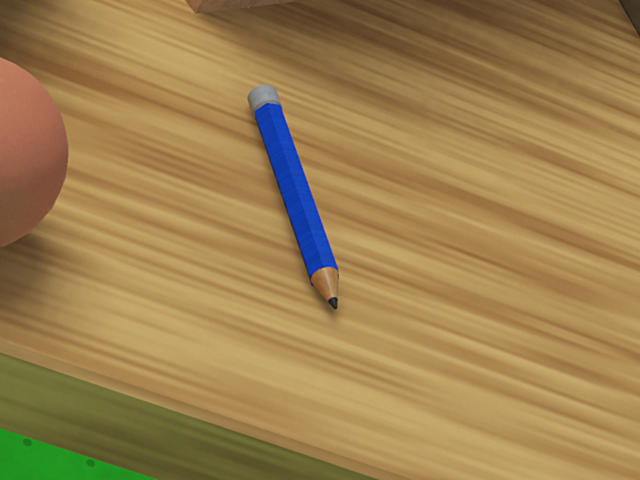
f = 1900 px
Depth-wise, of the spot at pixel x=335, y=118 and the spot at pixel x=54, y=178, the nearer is the spot at pixel x=54, y=178.
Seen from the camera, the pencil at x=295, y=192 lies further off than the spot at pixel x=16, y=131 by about 9.2 cm.
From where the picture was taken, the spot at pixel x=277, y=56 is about 60.1 cm away.
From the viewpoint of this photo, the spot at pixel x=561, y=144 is 63.5 cm away.
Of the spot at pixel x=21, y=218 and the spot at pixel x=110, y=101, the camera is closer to the spot at pixel x=21, y=218.
